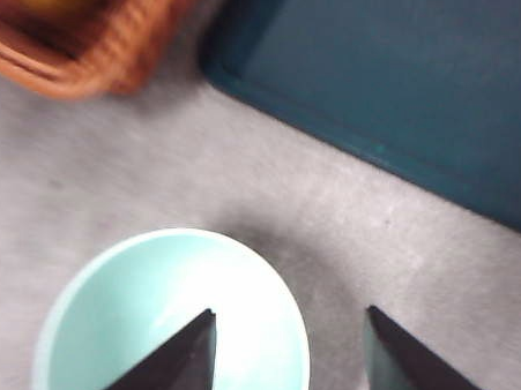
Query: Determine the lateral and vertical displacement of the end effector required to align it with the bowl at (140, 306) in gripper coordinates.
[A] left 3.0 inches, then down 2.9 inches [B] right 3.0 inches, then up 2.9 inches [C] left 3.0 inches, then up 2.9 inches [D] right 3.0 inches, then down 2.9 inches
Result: A
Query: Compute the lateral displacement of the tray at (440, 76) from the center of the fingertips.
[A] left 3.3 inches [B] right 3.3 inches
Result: B
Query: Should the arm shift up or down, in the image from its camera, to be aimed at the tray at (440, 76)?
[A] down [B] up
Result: B
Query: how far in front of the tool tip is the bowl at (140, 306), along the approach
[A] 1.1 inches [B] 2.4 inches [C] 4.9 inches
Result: C
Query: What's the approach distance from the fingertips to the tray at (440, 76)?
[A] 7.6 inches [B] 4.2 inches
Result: A
